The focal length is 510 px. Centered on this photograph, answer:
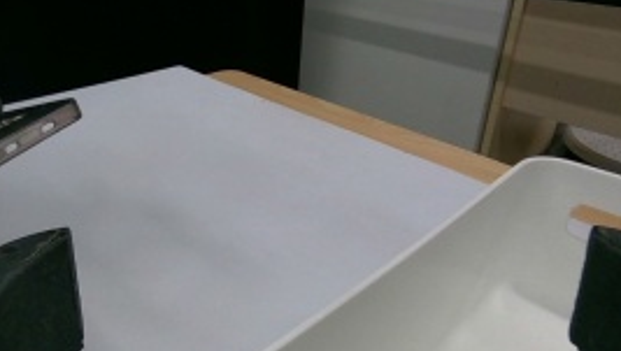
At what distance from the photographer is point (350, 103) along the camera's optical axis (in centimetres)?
186.1

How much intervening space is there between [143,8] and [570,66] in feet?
3.611

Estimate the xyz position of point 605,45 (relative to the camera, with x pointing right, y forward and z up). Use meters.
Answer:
(0.727, 1.318, 0.318)

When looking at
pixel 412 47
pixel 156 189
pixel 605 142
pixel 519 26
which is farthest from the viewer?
pixel 605 142

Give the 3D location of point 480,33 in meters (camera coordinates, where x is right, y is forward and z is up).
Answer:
(0.479, 1.499, 0.400)

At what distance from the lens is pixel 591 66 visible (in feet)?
4.445

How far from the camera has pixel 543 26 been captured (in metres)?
1.397

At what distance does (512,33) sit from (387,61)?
0.400 metres

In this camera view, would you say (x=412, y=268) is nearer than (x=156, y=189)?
Yes

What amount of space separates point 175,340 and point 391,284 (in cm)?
14.2

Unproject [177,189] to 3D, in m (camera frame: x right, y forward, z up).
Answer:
(-0.117, 0.437, -0.013)

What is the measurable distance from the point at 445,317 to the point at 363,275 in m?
0.077

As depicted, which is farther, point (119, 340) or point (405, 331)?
point (119, 340)

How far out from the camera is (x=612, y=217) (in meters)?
0.446

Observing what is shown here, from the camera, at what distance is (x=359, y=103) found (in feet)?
6.026

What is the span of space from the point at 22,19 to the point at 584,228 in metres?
1.047

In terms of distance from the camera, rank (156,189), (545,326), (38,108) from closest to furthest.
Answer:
(38,108) < (545,326) < (156,189)

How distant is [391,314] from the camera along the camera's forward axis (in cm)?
21.5

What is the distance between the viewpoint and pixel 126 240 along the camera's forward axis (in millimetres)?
365

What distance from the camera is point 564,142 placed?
199.1cm

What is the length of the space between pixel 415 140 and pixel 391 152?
7.9cm

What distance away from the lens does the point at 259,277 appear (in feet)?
1.095

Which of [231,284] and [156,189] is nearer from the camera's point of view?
[231,284]
